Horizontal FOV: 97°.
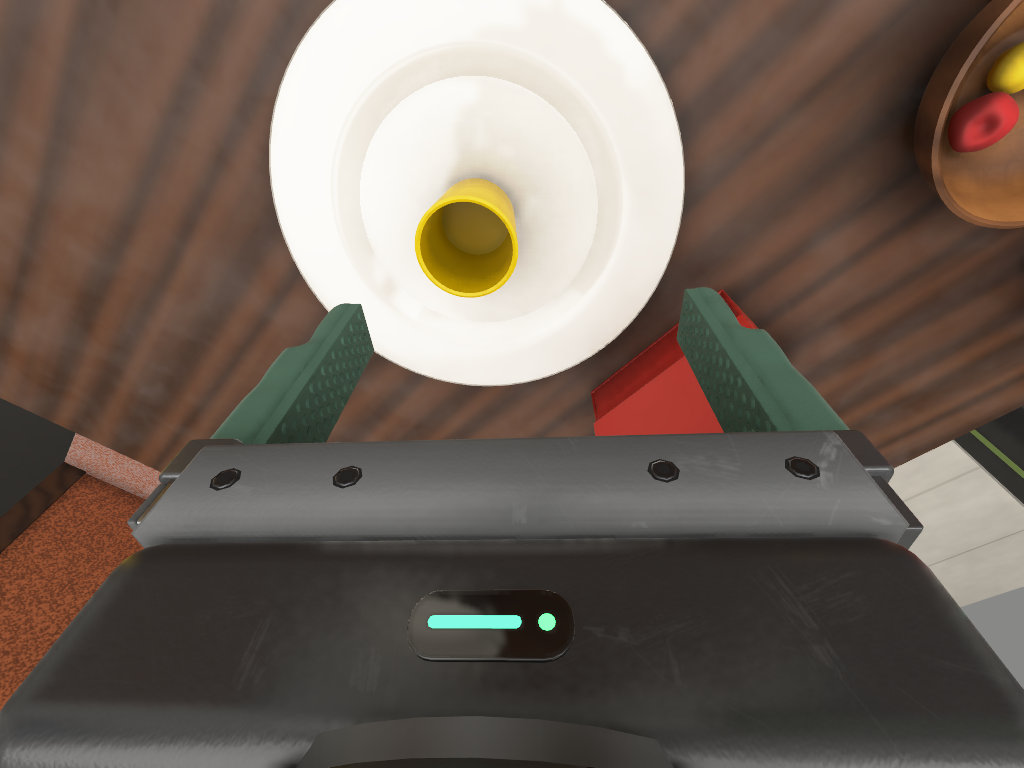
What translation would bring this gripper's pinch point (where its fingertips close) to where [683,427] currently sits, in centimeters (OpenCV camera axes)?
(10.1, 4.9, 11.5)

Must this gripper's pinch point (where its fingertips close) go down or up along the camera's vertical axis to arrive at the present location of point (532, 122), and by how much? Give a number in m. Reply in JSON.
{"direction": "up", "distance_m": 0.133}

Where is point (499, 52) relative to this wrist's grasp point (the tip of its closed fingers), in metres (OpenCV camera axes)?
(-0.010, -0.156, 0.082)

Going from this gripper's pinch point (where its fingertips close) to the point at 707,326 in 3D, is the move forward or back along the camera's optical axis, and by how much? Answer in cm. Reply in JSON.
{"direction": "back", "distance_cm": 2.9}

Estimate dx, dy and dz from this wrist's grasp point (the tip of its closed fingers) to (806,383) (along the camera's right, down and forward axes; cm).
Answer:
(6.6, 2.2, -5.6)

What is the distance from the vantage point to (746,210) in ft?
0.99

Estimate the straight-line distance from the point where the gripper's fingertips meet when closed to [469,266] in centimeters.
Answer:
14.7

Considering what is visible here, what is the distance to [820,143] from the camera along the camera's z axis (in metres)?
0.28

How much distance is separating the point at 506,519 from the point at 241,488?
0.04 meters

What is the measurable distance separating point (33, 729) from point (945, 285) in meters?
0.47

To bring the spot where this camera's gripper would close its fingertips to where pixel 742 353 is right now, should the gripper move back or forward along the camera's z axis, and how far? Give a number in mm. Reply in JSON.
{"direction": "back", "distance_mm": 44}

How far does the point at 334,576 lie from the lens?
0.193ft

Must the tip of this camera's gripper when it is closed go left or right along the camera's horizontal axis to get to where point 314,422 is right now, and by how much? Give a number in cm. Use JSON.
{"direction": "left", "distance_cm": 5.7}

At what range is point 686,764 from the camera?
0.04m

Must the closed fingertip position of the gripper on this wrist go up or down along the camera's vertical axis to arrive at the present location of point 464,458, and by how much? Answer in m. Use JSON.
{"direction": "down", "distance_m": 0.035}

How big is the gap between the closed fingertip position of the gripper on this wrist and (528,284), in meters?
0.18

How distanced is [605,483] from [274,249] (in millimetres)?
337

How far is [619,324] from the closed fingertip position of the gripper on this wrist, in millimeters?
189

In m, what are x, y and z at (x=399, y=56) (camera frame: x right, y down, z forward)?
(-0.061, -0.177, 0.246)

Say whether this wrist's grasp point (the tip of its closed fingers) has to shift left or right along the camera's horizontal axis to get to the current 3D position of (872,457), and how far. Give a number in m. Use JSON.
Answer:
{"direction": "right", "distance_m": 0.064}
